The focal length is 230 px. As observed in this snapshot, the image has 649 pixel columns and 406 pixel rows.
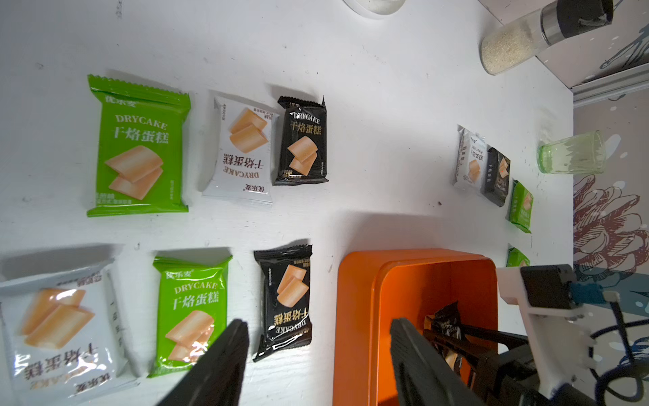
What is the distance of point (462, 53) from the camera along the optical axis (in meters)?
0.36

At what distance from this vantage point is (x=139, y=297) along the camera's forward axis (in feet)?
0.52

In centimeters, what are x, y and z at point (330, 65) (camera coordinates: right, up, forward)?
(0.9, 13.2, 24.0)

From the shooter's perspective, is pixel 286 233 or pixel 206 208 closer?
pixel 206 208

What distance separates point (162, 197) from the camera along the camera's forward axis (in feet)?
0.51

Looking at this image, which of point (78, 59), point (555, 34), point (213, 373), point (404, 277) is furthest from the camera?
point (555, 34)

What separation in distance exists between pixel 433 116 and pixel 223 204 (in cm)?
29.3

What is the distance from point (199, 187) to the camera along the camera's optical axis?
0.587 feet

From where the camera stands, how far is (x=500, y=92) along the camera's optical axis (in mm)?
408

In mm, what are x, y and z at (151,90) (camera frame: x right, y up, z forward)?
(-117, 70, 156)

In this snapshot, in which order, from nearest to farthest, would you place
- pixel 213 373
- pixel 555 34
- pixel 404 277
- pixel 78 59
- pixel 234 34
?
pixel 213 373
pixel 78 59
pixel 234 34
pixel 404 277
pixel 555 34

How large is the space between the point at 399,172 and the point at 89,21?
0.29 meters

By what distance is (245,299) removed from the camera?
19.2 cm

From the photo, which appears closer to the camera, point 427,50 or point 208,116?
point 208,116

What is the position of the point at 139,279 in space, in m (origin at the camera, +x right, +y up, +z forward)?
(-0.128, -0.053, 0.160)

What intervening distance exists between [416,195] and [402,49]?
17.6cm

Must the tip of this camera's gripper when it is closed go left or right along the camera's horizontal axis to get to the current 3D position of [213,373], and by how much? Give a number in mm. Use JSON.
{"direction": "left", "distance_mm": 32}

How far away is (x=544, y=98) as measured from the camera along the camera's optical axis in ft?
1.64

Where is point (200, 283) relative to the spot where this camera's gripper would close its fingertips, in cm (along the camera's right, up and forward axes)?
(-8.7, -0.7, 6.9)

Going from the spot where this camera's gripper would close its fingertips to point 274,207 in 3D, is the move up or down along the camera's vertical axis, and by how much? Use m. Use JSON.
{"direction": "up", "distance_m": 0.043}

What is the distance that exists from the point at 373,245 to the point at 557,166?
46.0 centimetres

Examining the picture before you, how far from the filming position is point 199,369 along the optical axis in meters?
0.07

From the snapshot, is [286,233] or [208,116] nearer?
[208,116]

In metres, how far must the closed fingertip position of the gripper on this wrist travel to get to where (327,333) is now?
0.15

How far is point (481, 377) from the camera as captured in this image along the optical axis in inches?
7.71

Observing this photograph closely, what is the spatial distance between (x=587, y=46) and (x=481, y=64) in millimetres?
344

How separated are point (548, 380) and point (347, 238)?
0.18 meters
